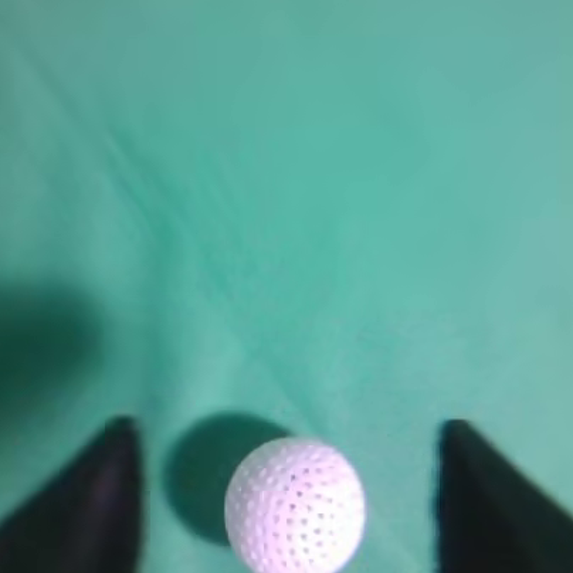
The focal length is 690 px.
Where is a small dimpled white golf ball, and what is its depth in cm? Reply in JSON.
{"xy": [297, 512], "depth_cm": 20.8}
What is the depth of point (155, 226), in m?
0.257
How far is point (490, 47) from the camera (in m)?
0.265
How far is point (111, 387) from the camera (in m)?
0.250
